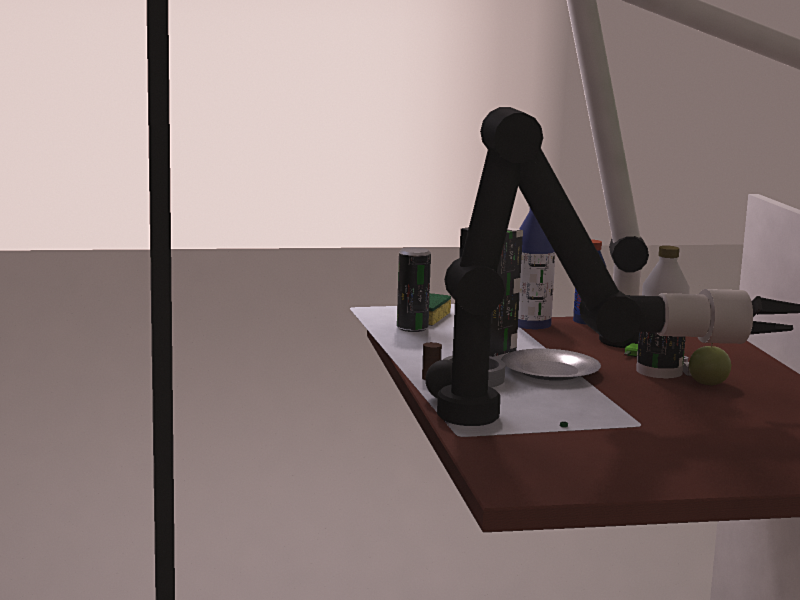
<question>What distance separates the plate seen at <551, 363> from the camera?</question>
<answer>6.7 feet</answer>
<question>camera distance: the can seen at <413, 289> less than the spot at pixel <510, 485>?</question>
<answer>no</answer>
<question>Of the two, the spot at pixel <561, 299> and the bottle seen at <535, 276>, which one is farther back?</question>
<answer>the spot at pixel <561, 299></answer>
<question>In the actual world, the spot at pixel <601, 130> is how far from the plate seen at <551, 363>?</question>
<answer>1.2 feet</answer>
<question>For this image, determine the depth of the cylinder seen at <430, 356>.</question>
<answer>6.4 feet</answer>
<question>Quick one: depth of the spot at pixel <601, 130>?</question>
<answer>6.9 feet</answer>
